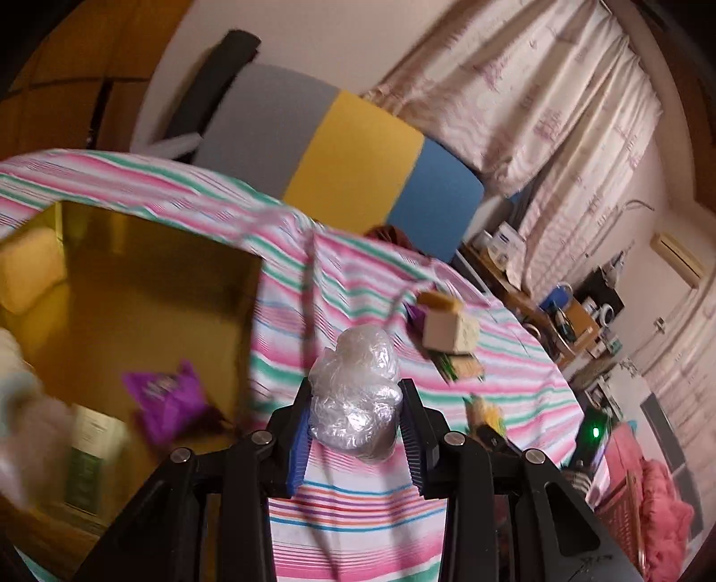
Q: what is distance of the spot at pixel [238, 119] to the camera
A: approximately 27.7 inches
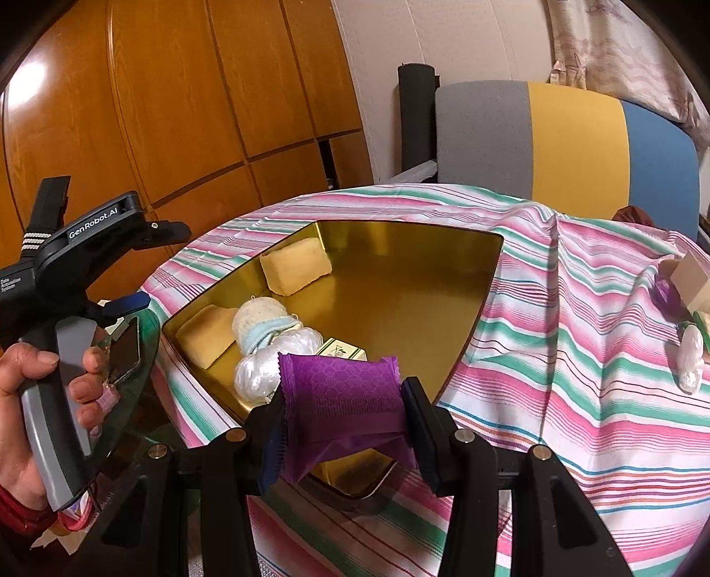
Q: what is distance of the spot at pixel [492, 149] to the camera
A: approximately 29.1 inches
